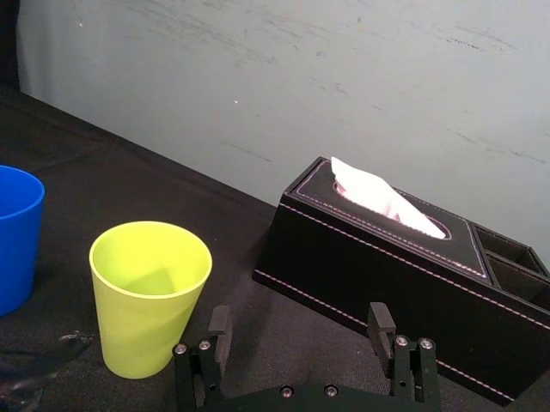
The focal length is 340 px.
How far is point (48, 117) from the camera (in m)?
0.47
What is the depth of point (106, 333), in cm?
18.5
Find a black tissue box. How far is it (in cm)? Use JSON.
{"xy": [470, 291], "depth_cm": 24.7}
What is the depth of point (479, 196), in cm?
60.6
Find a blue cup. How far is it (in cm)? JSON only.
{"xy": [21, 190], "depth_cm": 21.6}
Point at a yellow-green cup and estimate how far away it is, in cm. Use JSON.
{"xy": [151, 266], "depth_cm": 21.8}
